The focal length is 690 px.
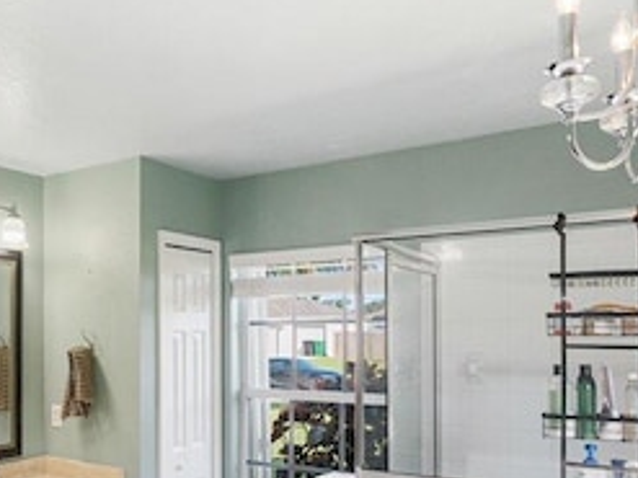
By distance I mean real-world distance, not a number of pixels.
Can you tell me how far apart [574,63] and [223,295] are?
3.05 m

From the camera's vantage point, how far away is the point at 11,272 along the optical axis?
11.7 feet

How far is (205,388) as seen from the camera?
13.1ft

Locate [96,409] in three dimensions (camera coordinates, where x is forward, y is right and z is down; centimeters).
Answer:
(355, -121, 93)

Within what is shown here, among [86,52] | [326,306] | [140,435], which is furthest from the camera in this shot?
[326,306]

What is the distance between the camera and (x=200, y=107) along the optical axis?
2.93 meters

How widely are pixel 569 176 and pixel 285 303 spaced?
1.59 meters

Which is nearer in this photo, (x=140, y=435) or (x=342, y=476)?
(x=342, y=476)

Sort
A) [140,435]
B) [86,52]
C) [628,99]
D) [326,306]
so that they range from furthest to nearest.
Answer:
[326,306] → [140,435] → [86,52] → [628,99]

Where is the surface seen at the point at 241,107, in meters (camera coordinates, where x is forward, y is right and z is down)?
(2.99, -0.35, -0.55)

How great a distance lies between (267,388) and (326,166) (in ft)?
4.43

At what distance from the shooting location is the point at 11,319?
3.54 meters

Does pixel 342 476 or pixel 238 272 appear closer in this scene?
pixel 342 476

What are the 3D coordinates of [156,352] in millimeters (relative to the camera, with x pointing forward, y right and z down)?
(3594, -883, 612)

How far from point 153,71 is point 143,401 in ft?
5.81

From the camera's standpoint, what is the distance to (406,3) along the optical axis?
220 centimetres

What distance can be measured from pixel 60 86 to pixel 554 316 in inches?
93.1

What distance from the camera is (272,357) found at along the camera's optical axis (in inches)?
165

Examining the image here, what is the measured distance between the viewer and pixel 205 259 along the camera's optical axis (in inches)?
162

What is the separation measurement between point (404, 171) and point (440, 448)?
4.66 ft

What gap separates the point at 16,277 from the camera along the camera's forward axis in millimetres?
3579

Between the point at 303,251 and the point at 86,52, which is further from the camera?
the point at 303,251

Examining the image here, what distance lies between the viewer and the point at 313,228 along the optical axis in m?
4.06
